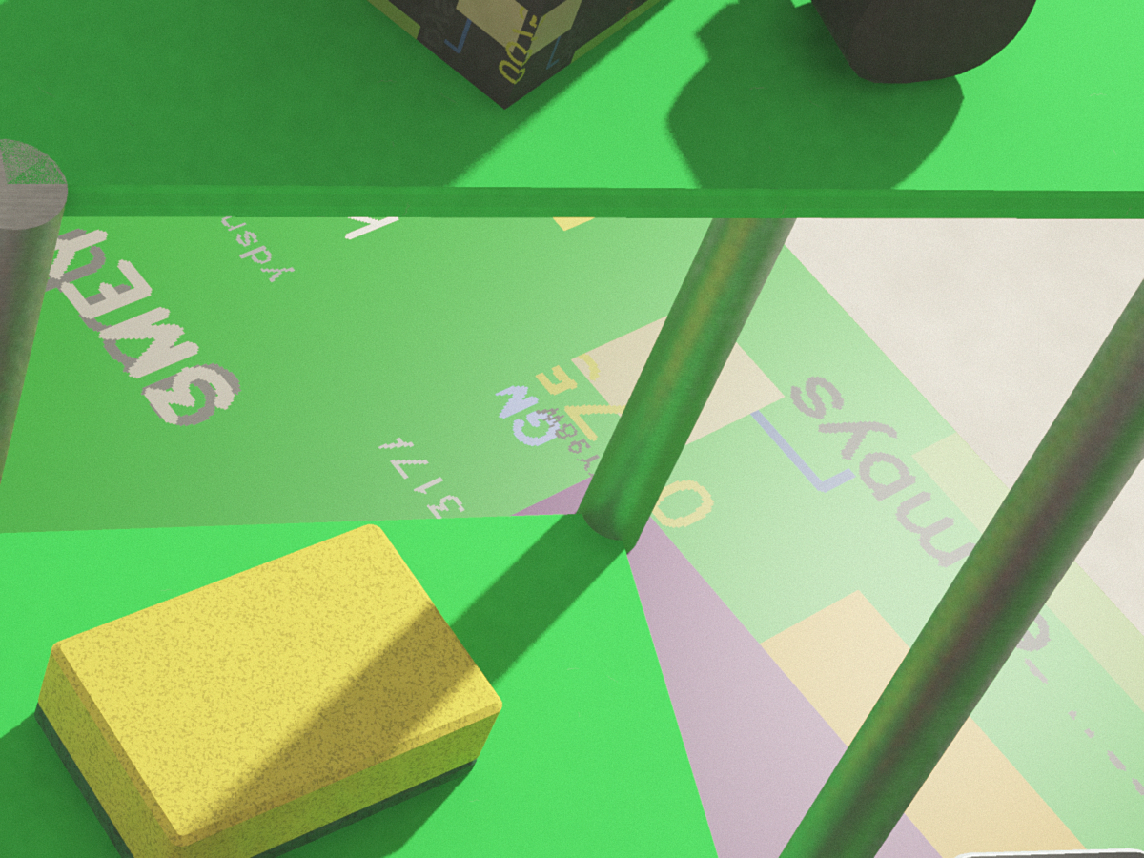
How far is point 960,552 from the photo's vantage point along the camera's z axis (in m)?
0.990

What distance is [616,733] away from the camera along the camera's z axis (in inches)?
35.40

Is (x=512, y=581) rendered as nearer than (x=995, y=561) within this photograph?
No

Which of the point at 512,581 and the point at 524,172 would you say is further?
the point at 512,581

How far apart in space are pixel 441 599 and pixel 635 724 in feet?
0.218

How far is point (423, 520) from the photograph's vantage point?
92.7cm

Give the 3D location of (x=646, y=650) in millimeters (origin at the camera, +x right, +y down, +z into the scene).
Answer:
(22, 65, 921)

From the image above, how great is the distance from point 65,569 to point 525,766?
140 millimetres

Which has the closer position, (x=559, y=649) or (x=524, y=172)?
(x=524, y=172)

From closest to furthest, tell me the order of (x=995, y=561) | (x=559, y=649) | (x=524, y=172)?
1. (x=524, y=172)
2. (x=995, y=561)
3. (x=559, y=649)

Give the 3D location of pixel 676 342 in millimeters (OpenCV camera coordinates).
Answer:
(29, -24, 879)

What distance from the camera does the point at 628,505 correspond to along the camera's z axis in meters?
0.930

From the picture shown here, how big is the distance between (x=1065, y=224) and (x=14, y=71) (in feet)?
6.000

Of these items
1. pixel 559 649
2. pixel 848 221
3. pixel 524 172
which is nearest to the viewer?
pixel 524 172

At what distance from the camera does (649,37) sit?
1.982ft

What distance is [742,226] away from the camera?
840mm

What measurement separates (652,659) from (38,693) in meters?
0.180

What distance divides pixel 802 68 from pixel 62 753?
1.083ft

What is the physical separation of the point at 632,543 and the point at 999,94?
0.348 meters

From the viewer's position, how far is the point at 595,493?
93.6 cm

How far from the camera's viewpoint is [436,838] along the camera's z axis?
86.0 centimetres

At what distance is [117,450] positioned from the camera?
36.34 inches

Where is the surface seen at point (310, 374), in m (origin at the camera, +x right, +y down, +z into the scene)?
(-0.080, -0.017, 0.961)
